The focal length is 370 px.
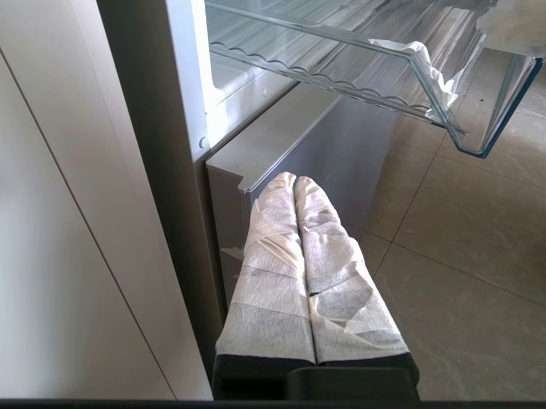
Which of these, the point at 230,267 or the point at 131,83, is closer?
the point at 131,83

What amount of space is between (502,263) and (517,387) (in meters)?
0.41

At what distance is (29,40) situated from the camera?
7.92 inches

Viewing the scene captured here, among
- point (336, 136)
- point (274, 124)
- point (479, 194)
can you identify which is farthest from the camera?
point (479, 194)

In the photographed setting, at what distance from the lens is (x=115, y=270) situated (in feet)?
1.09

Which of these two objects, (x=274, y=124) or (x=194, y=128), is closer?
(x=194, y=128)

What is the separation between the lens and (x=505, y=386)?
0.98 metres

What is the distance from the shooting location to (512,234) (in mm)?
1334

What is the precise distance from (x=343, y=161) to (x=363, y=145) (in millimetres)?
95

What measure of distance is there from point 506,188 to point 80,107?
64.07 inches

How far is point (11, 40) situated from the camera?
0.19 metres

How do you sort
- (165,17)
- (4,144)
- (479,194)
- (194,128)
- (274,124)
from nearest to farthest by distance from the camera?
(4,144)
(165,17)
(194,128)
(274,124)
(479,194)

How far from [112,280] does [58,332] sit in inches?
2.32

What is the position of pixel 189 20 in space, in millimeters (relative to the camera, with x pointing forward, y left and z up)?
(272, 62, 135)

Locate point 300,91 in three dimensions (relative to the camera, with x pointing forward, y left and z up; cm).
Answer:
(45.2, -3.0, 13.6)

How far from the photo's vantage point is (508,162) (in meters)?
1.61

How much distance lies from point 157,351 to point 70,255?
0.747 feet

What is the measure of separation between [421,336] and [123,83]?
1.05 m

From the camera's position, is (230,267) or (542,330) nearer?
(230,267)

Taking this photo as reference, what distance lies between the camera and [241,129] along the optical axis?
0.40 metres

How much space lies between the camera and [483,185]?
1.51m

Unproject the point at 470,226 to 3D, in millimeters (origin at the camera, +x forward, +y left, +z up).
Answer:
(1361, -698, -81)

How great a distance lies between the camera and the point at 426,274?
3.981ft
